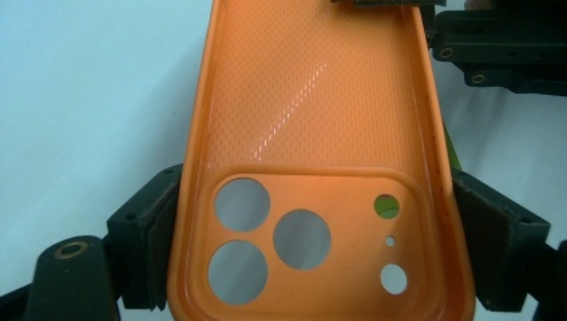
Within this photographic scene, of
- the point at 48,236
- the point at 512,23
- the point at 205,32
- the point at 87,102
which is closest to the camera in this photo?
the point at 512,23

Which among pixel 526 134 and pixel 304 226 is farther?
pixel 526 134

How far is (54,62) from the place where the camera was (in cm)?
18.8

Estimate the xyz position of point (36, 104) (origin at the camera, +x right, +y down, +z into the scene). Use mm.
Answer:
(-152, -34, 178)

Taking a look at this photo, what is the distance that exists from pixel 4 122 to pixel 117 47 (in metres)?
0.079

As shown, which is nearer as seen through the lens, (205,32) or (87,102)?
(87,102)

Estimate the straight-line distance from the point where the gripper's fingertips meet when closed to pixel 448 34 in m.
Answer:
0.091

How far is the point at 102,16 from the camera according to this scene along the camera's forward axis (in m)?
0.201

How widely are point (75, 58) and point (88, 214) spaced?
0.349ft

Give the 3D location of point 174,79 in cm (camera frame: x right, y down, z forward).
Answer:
(-7.1, -5.3, 18.9)

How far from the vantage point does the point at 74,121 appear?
0.577 ft

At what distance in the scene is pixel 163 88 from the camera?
18.6 centimetres

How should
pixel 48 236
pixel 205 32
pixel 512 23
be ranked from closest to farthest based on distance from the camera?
pixel 512 23 < pixel 48 236 < pixel 205 32

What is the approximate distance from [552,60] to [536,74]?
0.010 metres

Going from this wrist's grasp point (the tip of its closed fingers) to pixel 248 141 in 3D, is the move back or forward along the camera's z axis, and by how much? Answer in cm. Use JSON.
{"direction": "back", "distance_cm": 2.7}

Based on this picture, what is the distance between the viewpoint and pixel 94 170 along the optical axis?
6.57 inches

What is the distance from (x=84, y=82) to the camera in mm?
184

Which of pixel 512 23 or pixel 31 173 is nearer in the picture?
pixel 512 23

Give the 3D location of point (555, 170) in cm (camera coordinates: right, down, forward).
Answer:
(17.5, 0.6, 18.5)

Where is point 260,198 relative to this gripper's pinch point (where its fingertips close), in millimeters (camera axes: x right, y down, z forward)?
(-23, 14, 53)

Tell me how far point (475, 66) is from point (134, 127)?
7.31 inches

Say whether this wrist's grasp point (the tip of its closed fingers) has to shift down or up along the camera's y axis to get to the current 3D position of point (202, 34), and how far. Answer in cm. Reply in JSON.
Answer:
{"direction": "up", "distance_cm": 9.6}

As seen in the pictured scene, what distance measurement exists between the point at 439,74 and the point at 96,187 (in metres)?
0.232

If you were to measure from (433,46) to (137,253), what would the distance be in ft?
0.457

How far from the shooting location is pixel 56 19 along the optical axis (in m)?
0.199

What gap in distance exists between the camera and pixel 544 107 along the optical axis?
20.0cm

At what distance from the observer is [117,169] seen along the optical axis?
16.8cm
